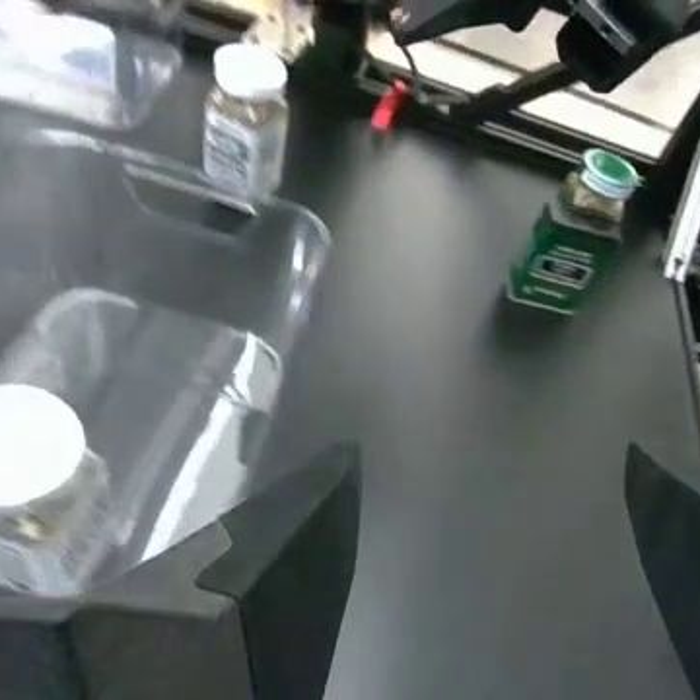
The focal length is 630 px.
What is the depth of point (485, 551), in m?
0.37
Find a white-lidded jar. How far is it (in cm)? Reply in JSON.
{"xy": [245, 105], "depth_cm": 41.3}
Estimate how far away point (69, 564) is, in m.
0.26
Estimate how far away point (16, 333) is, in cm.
35.5
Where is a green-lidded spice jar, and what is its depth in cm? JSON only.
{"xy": [564, 259], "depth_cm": 46.9}
